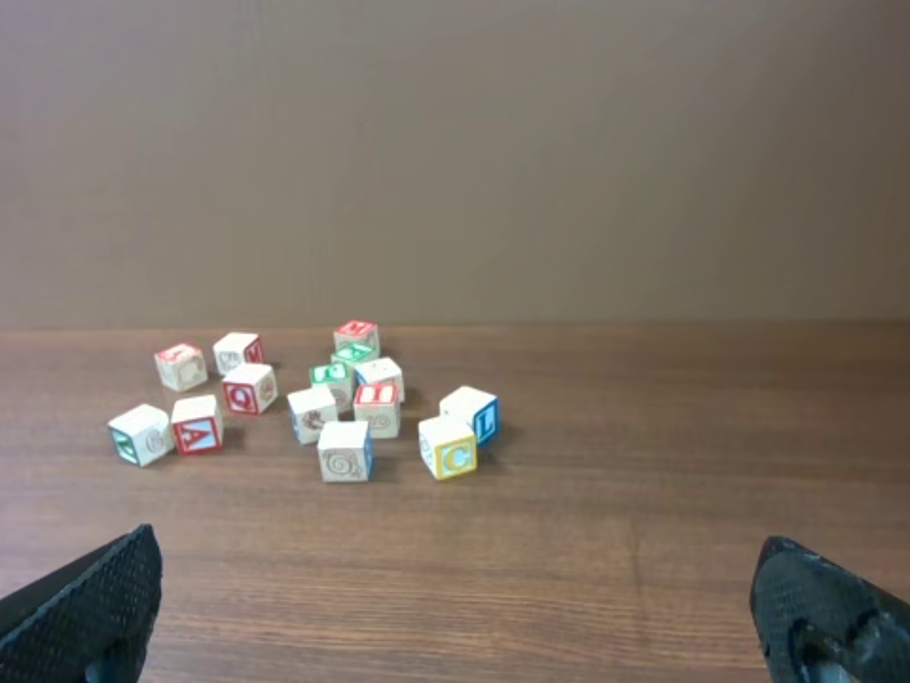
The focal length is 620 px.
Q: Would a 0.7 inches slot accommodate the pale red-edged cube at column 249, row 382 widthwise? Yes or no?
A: no
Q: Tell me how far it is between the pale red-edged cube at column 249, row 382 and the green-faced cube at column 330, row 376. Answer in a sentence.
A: The real-world distance between the pale red-edged cube at column 249, row 382 and the green-faced cube at column 330, row 376 is approximately 6.6 centimetres.
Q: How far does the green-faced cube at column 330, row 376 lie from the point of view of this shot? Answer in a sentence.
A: The green-faced cube at column 330, row 376 sits 48.5 centimetres from the camera.
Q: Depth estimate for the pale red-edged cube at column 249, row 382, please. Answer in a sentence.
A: From the lens, the pale red-edged cube at column 249, row 382 is about 48.7 centimetres away.
